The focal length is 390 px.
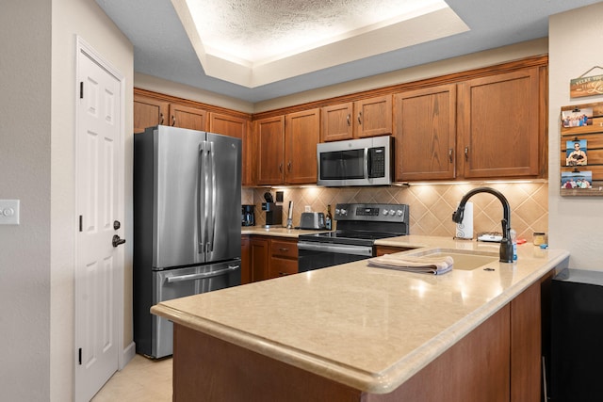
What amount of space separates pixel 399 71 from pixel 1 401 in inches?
140

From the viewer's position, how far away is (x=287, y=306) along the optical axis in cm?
110

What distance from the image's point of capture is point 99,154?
2.45 metres

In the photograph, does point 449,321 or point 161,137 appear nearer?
point 449,321

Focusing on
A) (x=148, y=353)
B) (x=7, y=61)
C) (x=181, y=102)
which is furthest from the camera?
(x=181, y=102)

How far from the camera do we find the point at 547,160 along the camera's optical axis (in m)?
2.77

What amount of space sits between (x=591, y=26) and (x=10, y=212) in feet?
11.0

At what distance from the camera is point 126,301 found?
2.91m

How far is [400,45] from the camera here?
3080 millimetres

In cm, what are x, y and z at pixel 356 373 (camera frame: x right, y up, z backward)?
(9, -30, -68)

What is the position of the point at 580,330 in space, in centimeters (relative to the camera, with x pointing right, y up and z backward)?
(137, -64, -193)

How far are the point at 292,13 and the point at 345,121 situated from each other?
3.78 ft

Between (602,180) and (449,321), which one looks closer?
(449,321)

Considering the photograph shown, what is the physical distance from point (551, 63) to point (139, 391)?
3366 millimetres

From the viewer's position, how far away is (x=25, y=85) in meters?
1.85

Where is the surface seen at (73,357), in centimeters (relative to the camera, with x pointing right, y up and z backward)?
(-122, -83, -209)

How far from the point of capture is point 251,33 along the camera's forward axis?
3.49 metres

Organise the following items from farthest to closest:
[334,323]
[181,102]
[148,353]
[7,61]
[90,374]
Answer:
[181,102]
[148,353]
[90,374]
[7,61]
[334,323]

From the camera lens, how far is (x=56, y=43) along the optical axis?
192 centimetres

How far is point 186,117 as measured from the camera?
401 cm

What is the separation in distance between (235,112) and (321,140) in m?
1.15

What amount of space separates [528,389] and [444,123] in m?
2.10

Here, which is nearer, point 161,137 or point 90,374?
point 90,374
